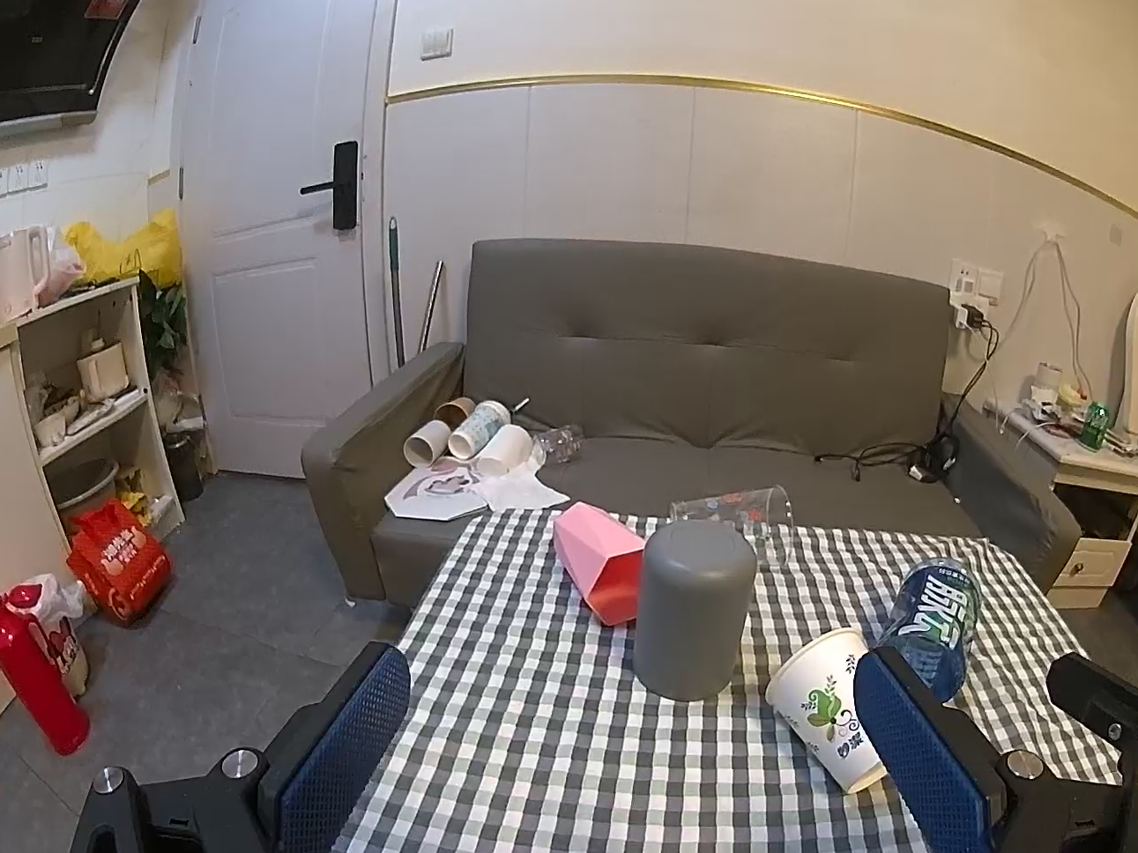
Relative to the camera, the checked table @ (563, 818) sits at a depth of 25 cm.
Comparing the pink cup @ (603, 562) with the grey cup @ (695, 606), the object at greater depth is the pink cup.
To grasp the grey cup @ (695, 606), the gripper must open about 6 cm.
Physically, the grey cup @ (695, 606) is about 12 cm in length.
